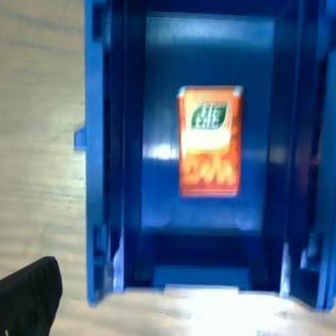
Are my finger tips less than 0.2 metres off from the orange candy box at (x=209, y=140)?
Yep.
